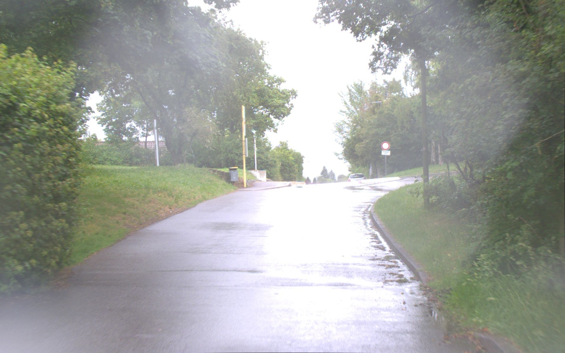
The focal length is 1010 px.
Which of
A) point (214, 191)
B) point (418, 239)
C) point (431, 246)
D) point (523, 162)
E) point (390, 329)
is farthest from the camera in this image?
point (214, 191)

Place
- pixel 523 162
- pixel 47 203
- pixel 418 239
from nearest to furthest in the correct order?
pixel 523 162 < pixel 47 203 < pixel 418 239

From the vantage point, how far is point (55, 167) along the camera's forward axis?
1078 centimetres

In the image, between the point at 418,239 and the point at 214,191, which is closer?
the point at 418,239

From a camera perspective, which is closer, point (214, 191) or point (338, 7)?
point (338, 7)

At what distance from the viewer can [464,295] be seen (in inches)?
404

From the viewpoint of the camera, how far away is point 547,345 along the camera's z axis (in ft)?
23.0

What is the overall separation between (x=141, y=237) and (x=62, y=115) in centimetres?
655

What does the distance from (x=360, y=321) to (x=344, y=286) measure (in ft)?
9.03

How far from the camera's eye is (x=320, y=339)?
8307mm

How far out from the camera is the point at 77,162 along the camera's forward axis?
12655 millimetres

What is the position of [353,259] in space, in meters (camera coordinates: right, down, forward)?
(1.09, 1.28, 15.04)

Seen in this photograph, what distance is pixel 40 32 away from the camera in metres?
17.5

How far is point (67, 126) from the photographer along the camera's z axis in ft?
38.2

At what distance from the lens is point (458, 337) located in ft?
27.6

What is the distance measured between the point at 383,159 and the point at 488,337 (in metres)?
68.3

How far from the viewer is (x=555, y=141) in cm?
1013

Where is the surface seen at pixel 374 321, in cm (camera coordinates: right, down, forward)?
(87, 137, 935)

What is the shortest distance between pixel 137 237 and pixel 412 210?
263 inches

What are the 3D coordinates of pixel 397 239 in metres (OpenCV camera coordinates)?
(2.03, 1.15, 17.53)

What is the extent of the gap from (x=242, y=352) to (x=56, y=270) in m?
5.13

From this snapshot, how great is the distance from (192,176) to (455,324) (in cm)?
2597

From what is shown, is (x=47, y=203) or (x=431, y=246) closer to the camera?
(x=47, y=203)
